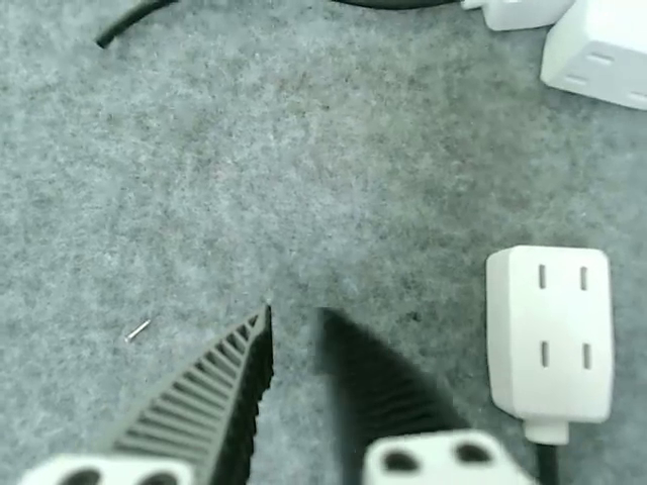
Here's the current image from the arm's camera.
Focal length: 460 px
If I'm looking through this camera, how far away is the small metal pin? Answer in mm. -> 147
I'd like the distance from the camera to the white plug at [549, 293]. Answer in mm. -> 131
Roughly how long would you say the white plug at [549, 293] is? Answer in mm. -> 57
